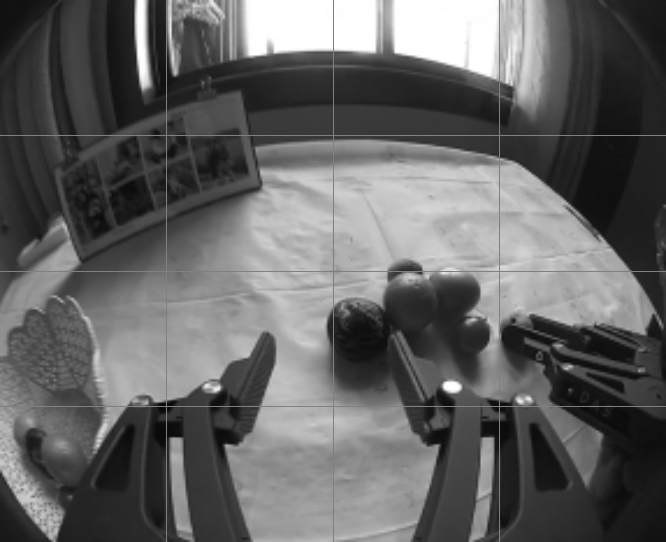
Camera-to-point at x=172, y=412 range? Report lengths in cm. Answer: 7 cm
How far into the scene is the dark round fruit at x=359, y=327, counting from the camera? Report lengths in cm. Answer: 15 cm
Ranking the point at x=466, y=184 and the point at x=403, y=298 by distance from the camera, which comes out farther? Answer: the point at x=466, y=184
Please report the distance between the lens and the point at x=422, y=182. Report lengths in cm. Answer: 34 cm
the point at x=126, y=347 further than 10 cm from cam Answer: yes
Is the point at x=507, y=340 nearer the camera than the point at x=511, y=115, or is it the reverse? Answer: the point at x=507, y=340
